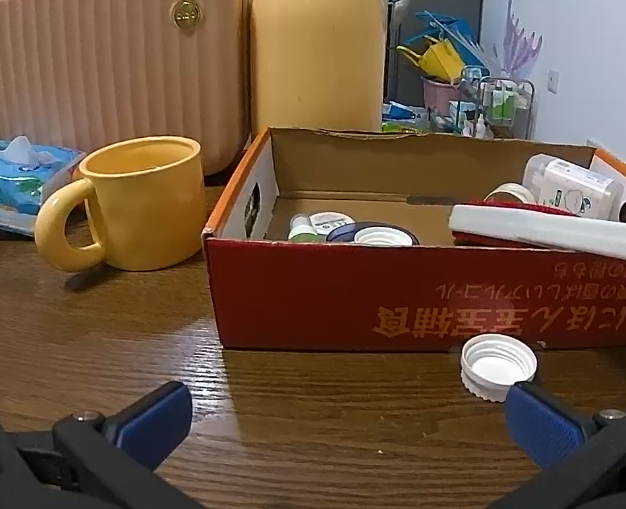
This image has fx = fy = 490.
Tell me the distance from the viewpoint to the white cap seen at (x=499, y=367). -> 23.8 cm.
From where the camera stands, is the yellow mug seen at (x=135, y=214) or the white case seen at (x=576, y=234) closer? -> The white case.
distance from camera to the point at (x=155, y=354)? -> 27.1 cm.
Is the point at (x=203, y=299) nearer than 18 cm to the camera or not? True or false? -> False.
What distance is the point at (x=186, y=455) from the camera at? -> 20.8 cm.
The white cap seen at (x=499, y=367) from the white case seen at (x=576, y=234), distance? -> 8.0 cm.
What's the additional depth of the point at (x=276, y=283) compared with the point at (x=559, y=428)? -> 14.9 cm.
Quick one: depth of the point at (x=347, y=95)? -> 46.1 cm.
